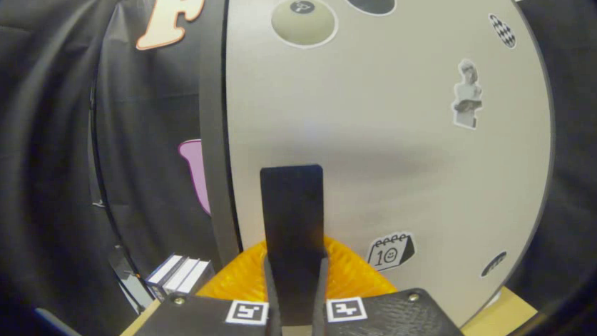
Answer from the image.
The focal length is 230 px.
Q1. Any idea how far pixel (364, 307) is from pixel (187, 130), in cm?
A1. The distance is about 40.9 cm.

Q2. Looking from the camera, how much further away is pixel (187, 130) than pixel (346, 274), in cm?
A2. Close to 28.3 cm.

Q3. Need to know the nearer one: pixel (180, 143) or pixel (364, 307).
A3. That's pixel (364, 307).

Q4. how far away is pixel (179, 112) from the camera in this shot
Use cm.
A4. Somewhere near 36.9 cm.

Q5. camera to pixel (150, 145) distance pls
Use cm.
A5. The depth is 37.6 cm.

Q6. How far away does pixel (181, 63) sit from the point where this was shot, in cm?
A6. 33.6 cm.

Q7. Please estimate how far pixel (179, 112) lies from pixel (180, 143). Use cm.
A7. Estimated: 6.4 cm.

